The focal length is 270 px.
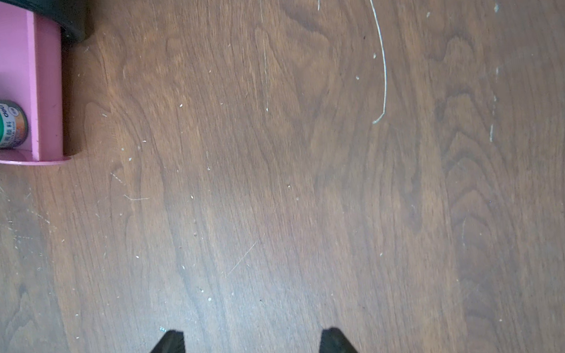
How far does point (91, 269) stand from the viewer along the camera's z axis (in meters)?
0.199

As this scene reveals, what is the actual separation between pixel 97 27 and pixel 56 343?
240 mm

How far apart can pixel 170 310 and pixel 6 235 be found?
152 millimetres

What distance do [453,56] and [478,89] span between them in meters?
0.025

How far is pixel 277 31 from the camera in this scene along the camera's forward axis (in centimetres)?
18.8

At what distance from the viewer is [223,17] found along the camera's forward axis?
0.189 meters

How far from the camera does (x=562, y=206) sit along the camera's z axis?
0.600ft

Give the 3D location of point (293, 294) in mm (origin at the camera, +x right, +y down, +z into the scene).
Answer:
(7, 79, 191)

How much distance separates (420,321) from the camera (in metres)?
0.188

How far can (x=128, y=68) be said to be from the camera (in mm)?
193

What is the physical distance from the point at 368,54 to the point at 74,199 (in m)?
0.237

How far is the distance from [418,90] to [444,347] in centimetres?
16.0

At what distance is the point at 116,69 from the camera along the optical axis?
194 mm

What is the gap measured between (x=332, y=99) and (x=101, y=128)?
0.171 meters

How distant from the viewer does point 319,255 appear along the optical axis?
190mm

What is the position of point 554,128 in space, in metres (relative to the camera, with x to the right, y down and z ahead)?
(0.162, -0.026, 0.182)

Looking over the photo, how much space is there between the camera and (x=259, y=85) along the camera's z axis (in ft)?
0.621

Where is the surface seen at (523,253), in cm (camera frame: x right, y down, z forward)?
(15.1, 4.6, 18.4)
